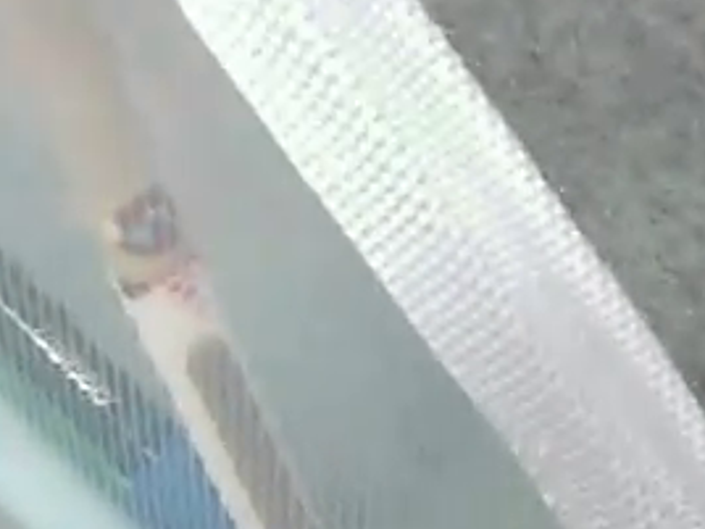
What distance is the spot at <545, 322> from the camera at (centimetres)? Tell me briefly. 12.2 centimetres.
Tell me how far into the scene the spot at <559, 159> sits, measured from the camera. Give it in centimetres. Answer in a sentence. Its depth is about 34.2 centimetres.
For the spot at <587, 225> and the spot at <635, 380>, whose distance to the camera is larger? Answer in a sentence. It's the spot at <587, 225>.
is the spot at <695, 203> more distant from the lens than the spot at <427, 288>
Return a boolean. True
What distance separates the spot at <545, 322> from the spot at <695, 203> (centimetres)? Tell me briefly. Close to 21.3 centimetres.
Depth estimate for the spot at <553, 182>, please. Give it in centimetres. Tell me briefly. Looks like 33.4 centimetres.
